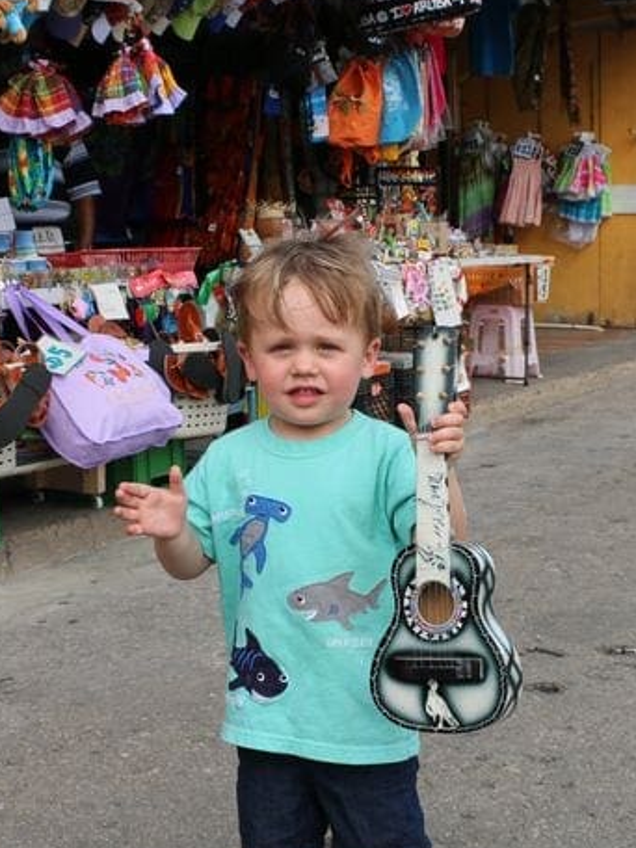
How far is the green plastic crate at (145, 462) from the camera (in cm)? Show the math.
Edge pixels: (108, 489), (195, 456)
Physical size: about 40.7 cm
Size in pixels = sqrt((195 - 108)^2 + (489 - 456)^2) = 93 px
Focal length: about 1480 px
Distance from the camera = focal length * physical size / size in pixels = 1480 * 40.7 / 93 = 647.7 cm
